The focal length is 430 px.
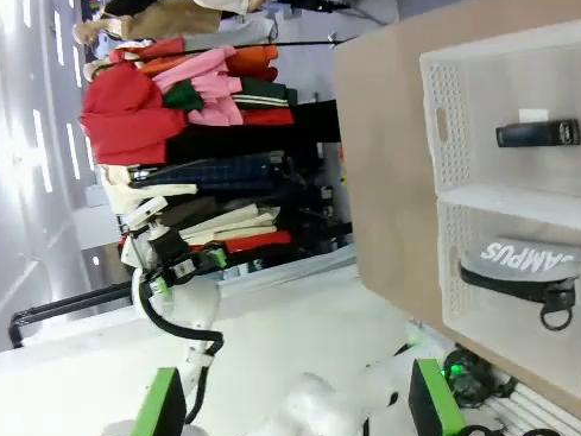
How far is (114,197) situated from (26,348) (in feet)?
2.872

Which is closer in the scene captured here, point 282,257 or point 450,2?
point 450,2

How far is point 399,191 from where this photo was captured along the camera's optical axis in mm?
833

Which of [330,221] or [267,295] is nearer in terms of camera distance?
[267,295]

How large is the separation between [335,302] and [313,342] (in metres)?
0.224

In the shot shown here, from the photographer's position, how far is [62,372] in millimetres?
1616

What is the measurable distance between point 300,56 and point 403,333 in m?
2.120

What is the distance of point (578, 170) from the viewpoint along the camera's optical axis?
0.441 metres

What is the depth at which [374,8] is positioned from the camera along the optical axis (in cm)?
209.1

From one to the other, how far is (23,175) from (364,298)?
144.09 inches

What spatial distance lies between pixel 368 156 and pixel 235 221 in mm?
1182

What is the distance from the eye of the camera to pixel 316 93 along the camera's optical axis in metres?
2.990

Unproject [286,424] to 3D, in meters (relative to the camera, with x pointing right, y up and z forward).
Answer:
(-0.009, -0.472, 0.910)

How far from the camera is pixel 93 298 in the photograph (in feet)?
6.590

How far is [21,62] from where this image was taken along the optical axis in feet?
14.002

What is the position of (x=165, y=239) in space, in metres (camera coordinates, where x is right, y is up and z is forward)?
(-0.210, -0.034, 0.704)

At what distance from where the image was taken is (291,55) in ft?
10.692

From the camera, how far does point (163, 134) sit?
5.671ft

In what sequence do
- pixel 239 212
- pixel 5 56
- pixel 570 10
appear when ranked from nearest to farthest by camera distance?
pixel 570 10, pixel 239 212, pixel 5 56

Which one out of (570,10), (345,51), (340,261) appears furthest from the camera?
(340,261)

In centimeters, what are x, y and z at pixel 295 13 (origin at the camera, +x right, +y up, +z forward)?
(3.3, 158.9, 309.8)

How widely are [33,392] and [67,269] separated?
3635mm

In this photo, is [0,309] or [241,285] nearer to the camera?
[241,285]
